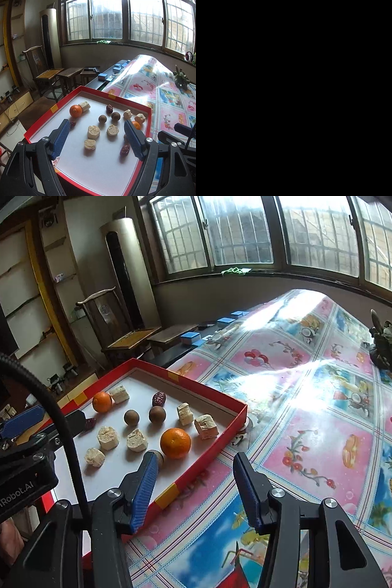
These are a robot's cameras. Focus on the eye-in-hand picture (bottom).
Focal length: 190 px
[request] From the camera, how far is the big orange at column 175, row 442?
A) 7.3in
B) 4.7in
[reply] A
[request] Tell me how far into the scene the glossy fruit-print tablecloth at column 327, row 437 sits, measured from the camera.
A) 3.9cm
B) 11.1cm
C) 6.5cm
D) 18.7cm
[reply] D
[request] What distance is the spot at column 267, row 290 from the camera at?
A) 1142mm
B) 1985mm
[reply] A
